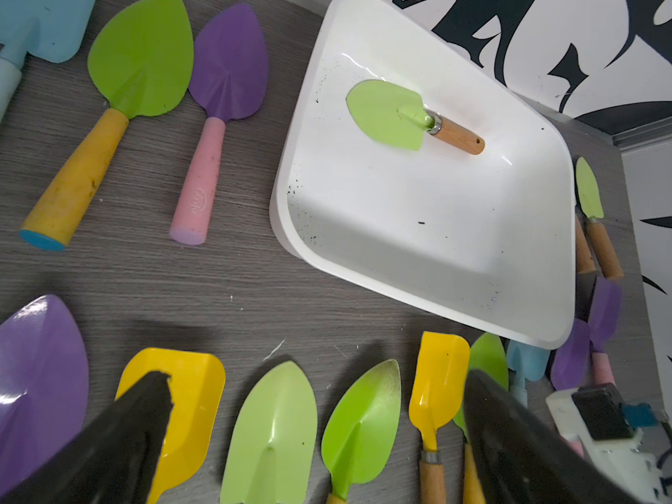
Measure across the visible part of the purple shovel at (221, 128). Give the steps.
Real size ≈ 19.2 cm
Opposite edges: (210, 214), (238, 3)
Size in pixels = √((238 − 210)² + (214 − 3)²) = 213 px
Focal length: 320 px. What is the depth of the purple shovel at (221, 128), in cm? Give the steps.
Depth = focal length × real size / size in pixels = 320 × 19.2 / 213 = 28.8 cm
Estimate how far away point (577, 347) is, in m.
0.424
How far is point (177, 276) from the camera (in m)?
0.251
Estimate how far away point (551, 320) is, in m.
0.334
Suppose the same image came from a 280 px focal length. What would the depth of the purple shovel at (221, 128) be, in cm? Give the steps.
Depth = focal length × real size / size in pixels = 280 × 19.2 / 213 = 25.2 cm
